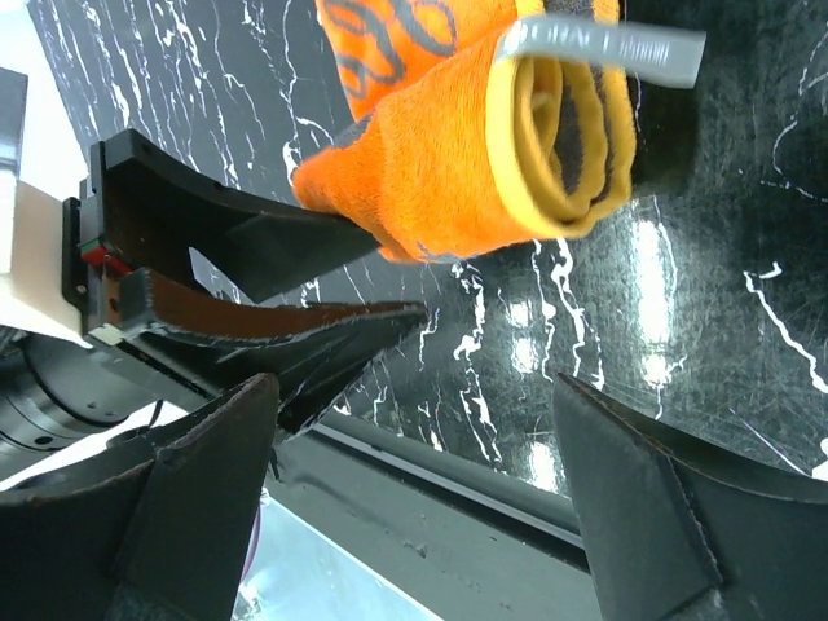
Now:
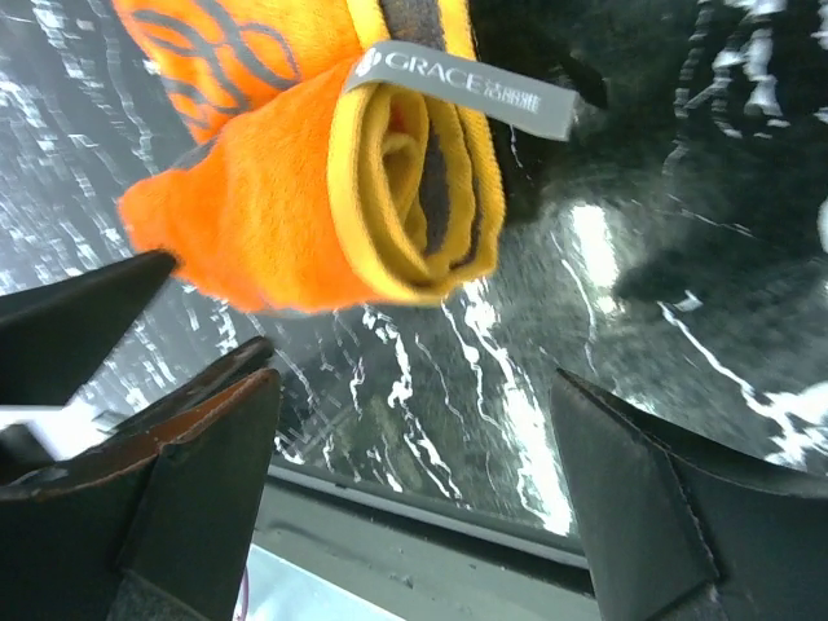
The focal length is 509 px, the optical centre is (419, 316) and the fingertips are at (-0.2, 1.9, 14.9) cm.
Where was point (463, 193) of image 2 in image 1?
[595, 136]
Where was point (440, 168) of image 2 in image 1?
[572, 116]
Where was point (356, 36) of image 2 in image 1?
[513, 1]
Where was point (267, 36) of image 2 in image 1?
[433, 7]
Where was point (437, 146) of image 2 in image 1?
[569, 96]
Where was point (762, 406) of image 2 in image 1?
[825, 384]
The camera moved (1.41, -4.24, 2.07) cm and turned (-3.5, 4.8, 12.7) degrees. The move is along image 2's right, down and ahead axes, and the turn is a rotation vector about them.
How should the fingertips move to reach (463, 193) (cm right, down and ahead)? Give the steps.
Same point in image 1: (595, 136)
Lens distortion: small
Corrected for the turn = (595, 136) rotated by (3.5, -4.8, -12.7) degrees = (506, 75)
Parallax in y = 75 − 193 = -118 px
Pixels from centre = 75 − 316 = -241 px
Depth = (focal length × move down − pixels from centre × move ahead) / parallax = (509 × (-4.24) − (-241) × 2.07) / (-118) = (-2158.16 − (-498.87)) / (-118) = -1659.29 / (-118) = 14.1 cm
Right of the camera = (x − centre x) × depth / focal length = (463 − 419) × 14.1 / 509 = 1.2 cm
Down from the camera = (y − centre y) × depth / focal length = (193 − 316) × 14.1 / 509 = -3.4 cm
Offset = (right, down, depth) − fingertips = (1.2, -3.4, 14.1) − (-0.2, 1.9, 14.9) = (1.4, -5.3, -0.8) cm
Between the fingers? no
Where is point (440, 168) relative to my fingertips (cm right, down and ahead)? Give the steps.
Same point in image 1: (572, 116)
Lens distortion: small
Corrected for the turn = (572, 116) rotated by (3.5, -4.8, -12.7) degrees = (479, 59)
Parallax in y = 59 − 168 = -109 px
Pixels from centre = 59 − 316 = -257 px
Depth = (focal length × move down − pixels from centre × move ahead) / parallax = (509 × (-4.24) − (-257) × 2.07) / (-109) = (-2158.16 − (-531.99)) / (-109) = -1626.17 / (-109) = 14.9 cm
Right of the camera = (x − centre x) × depth / focal length = (440 − 419) × 14.9 / 509 = 0.6 cm
Down from the camera = (y − centre y) × depth / focal length = (168 − 316) × 14.9 / 509 = -4.3 cm
Offset = (right, down, depth) − fingertips = (0.6, -4.3, 14.9) − (-0.2, 1.9, 14.9) = (0.8, -6.2, 0.0) cm
Between the fingers? no
